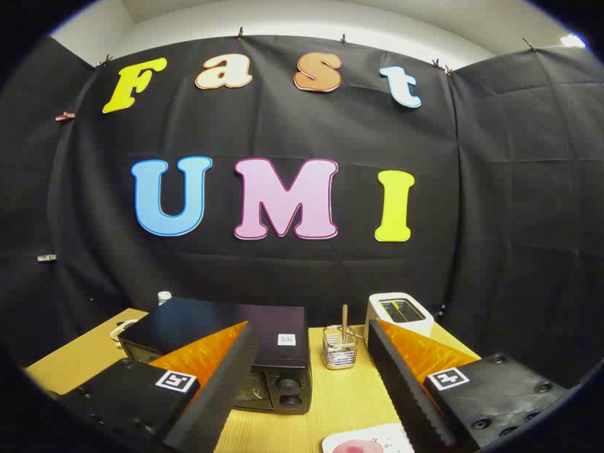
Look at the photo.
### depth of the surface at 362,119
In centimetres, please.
around 85.2 cm

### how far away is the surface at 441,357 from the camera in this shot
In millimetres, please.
around 82 mm

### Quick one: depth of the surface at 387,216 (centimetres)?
around 87.9 cm

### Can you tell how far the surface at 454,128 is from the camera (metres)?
around 0.926 m

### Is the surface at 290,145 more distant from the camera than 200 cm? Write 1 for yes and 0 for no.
0

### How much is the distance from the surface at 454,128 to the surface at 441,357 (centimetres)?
around 126.2 cm

